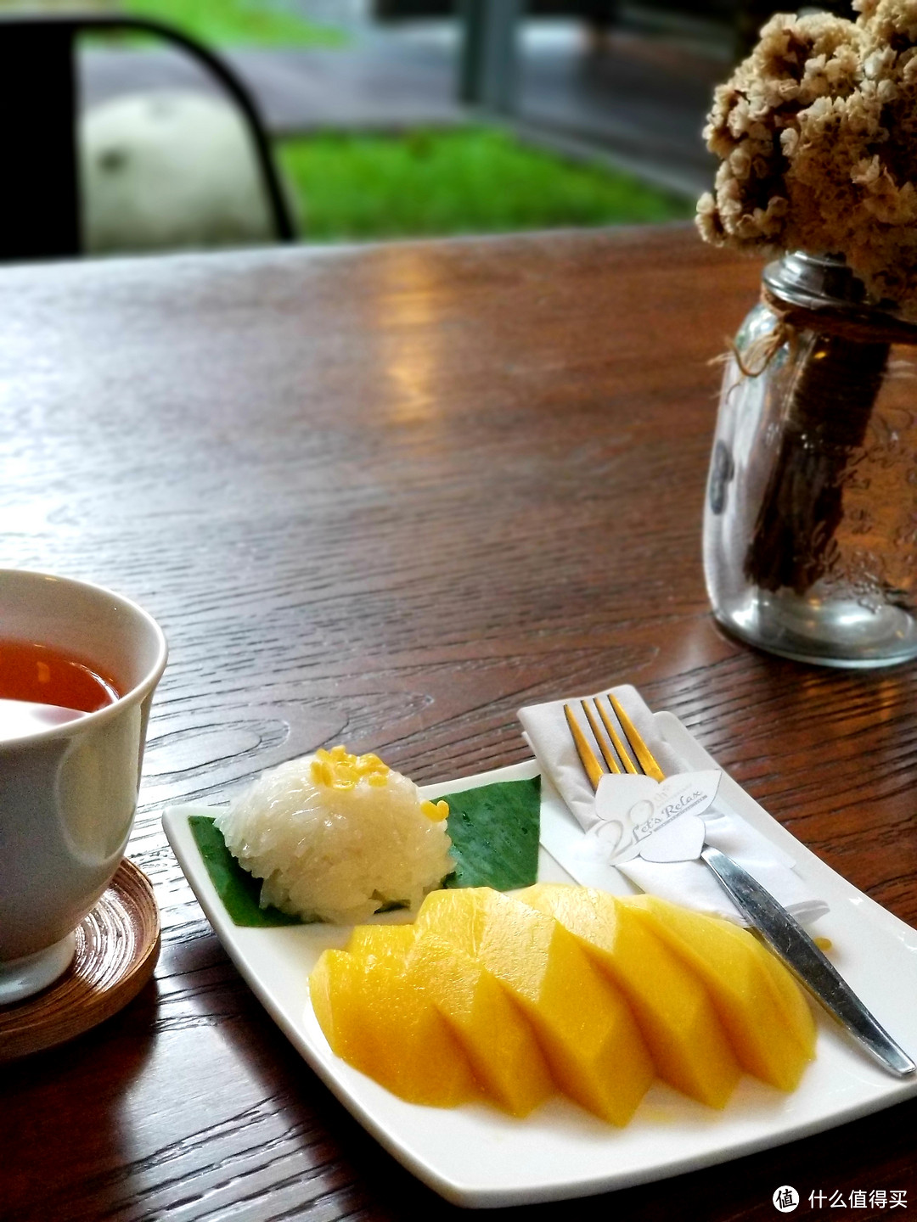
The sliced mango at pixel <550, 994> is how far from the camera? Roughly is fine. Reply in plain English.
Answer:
About 59 centimeters.
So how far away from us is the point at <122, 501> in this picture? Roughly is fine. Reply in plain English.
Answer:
The point at <122, 501> sits about 91 centimeters away.
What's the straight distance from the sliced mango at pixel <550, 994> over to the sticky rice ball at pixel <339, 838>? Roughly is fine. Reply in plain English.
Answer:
I'd say 9 centimeters.
